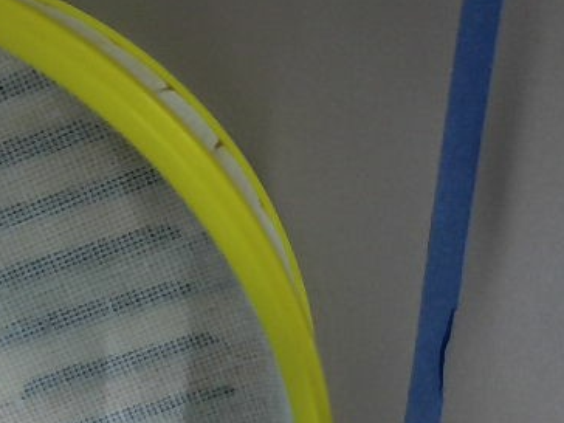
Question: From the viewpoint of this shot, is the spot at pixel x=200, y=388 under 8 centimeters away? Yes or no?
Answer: No

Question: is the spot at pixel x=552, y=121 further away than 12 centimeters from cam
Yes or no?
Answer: Yes

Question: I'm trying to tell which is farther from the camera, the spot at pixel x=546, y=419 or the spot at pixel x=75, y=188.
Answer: My answer is the spot at pixel x=546, y=419.

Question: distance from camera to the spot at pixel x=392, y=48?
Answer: Roughly 18.2 centimeters.

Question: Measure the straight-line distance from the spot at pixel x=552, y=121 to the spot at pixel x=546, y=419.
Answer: Around 8.2 centimeters, point to point.

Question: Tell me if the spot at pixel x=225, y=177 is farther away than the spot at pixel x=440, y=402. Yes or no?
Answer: No

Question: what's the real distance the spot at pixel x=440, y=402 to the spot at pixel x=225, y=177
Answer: Roughly 10.1 centimeters in a straight line.

